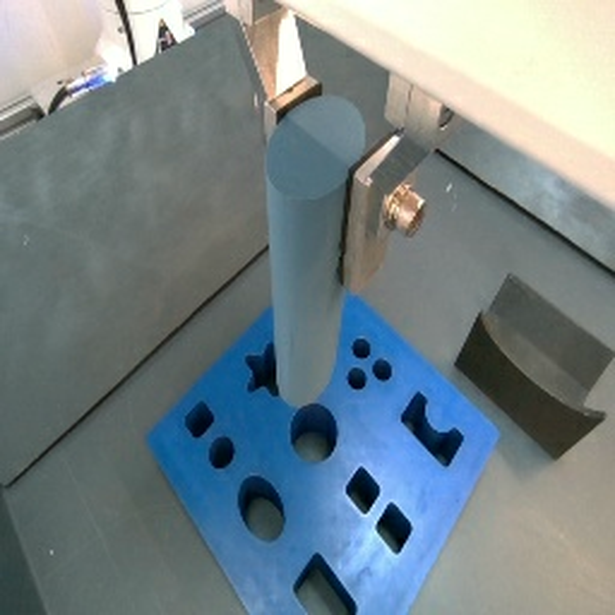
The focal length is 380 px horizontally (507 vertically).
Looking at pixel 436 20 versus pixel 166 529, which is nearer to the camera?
pixel 436 20

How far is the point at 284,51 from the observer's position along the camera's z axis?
12.8 cm

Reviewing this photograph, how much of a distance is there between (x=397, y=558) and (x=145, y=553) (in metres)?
0.22

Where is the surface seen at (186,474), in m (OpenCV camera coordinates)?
(-0.097, 0.105, 0.320)

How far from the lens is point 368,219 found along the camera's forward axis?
0.383 ft

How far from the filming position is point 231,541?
296 mm

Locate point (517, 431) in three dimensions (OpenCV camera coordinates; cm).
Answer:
(22.4, 9.4, 38.5)

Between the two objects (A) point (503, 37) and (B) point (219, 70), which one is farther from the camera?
(B) point (219, 70)

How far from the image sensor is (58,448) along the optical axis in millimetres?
382

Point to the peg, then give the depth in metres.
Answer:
[308,241], 0.120 metres

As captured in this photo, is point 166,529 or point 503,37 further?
point 166,529

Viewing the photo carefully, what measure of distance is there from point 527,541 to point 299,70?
1.199 ft

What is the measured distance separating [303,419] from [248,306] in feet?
0.47

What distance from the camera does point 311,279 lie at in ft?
0.43

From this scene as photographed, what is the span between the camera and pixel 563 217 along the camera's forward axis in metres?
0.50

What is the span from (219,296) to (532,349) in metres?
0.36

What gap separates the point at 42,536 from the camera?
344 mm

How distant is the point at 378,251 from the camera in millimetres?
135
